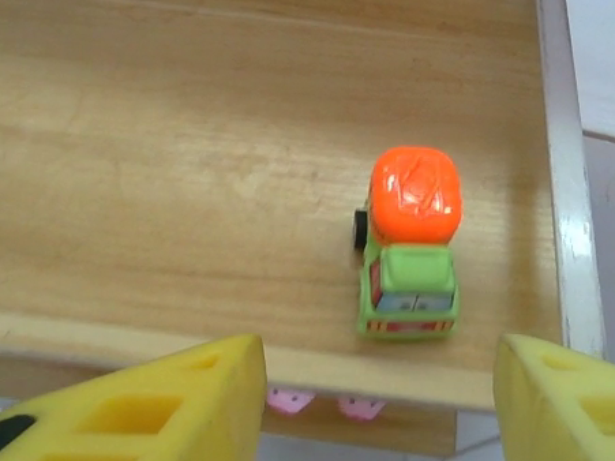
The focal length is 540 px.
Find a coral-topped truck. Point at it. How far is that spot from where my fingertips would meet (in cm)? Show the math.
Where the fingertips would meet: pixel (381, 360), depth: about 9.4 cm
Coral-topped truck: pixel (408, 222), depth: about 14.6 cm
Forward = object depth - fingertip depth = 14.6 - 9.4 = 5.2 cm
Right of the fingertips: about 0.8 cm
Down from the fingertips: about -1.9 cm
Straight-line distance = sqrt(forward^2 + right^2 + down^2) = sqrt(5.2^2 + 0.8^2 + (-1.9)^2) = 5.6 cm
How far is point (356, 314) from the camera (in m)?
0.17
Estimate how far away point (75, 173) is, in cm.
18.4
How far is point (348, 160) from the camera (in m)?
0.20
